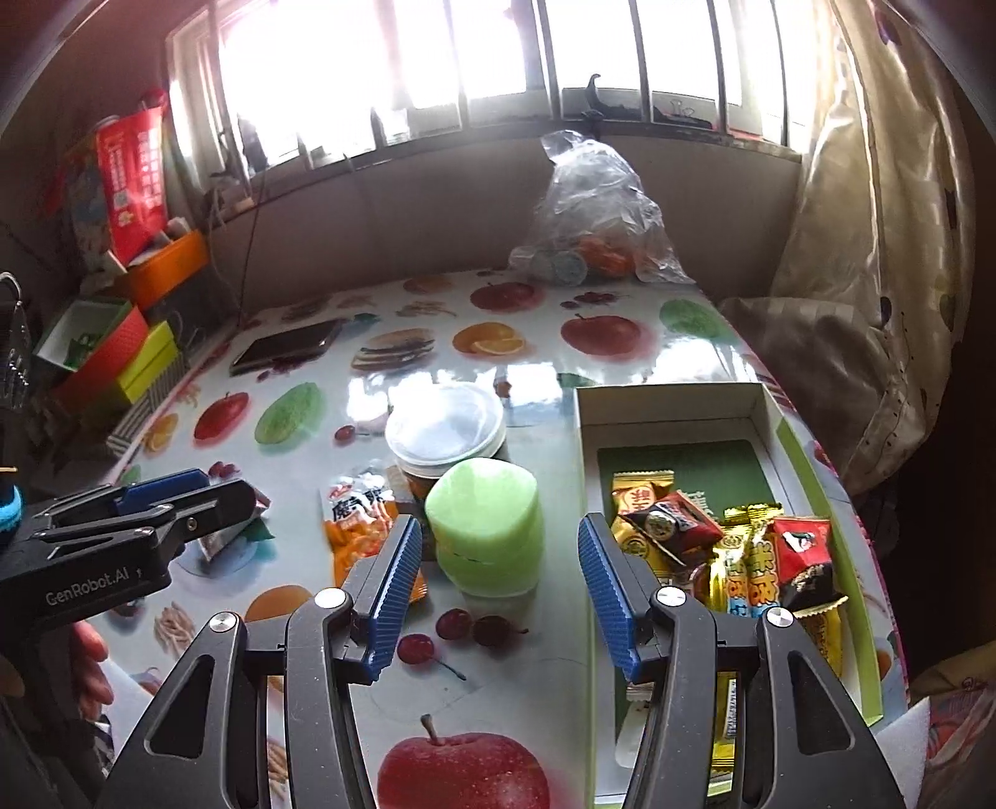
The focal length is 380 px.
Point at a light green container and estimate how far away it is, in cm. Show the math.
Pixel: (482, 509)
Edge pixels: (434, 536), (542, 519)
Apparent size = sqrt((542 - 434)**2 + (536 - 519)**2) = 109 px
Actual size ~ 4.9 cm
Depth = focal length * actual size / apparent size = 380 * 4.9 / 109 = 17.1 cm
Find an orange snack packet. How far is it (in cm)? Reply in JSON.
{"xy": [358, 506], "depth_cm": 24.4}
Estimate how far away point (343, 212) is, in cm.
52.8
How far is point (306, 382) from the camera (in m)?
0.38
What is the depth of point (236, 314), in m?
0.60
